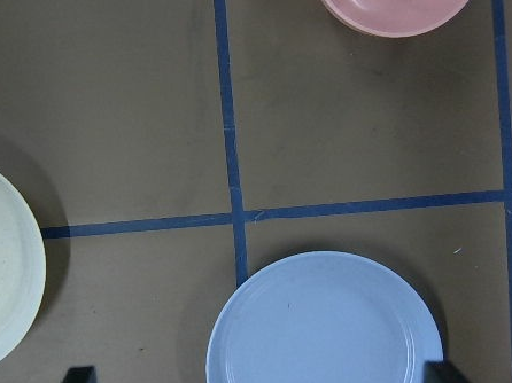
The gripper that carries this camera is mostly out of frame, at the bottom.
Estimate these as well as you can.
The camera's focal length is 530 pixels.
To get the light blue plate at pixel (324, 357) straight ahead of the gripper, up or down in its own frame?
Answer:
down
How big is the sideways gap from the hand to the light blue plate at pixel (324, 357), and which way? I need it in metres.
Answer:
0.082 right
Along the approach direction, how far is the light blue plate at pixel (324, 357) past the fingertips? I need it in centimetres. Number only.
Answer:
30.1
